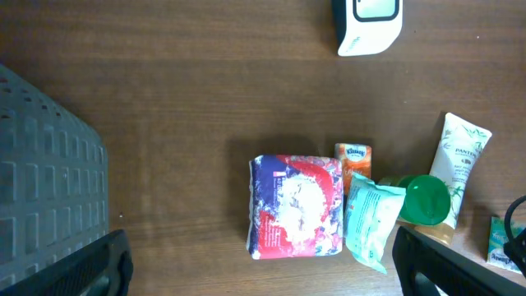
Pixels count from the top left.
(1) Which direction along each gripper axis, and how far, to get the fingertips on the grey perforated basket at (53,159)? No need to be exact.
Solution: left by 0.19 m, down by 0.04 m, forward by 0.14 m
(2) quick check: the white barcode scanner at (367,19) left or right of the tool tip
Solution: right
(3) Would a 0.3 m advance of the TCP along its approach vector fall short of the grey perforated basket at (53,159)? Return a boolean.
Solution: false
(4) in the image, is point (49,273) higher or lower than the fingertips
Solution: lower
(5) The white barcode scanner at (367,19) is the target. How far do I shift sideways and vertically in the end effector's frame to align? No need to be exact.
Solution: right by 0.15 m, up by 0.07 m
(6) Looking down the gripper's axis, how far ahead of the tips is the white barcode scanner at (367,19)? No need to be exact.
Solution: approximately 0.36 m
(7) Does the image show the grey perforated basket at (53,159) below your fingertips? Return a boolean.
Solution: false
